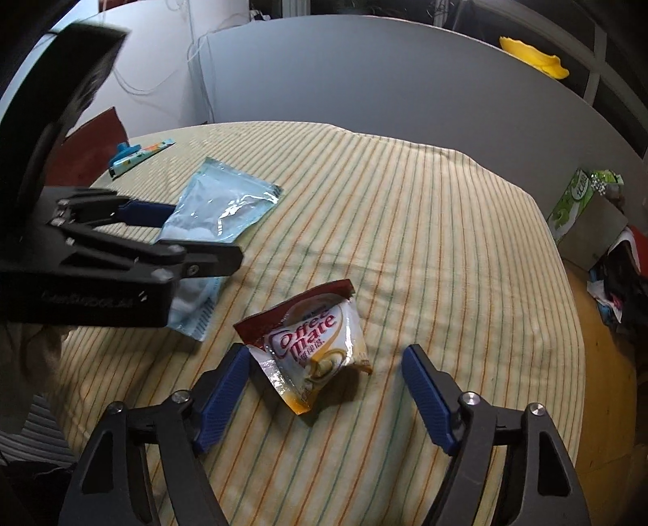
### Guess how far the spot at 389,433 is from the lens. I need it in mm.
95 mm

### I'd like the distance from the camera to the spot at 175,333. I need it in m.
0.120 m

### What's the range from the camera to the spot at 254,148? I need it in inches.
9.4 in

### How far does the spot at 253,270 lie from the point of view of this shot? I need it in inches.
5.7 in

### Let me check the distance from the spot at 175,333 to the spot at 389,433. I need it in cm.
12.3 cm

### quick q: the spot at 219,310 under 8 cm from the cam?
nope

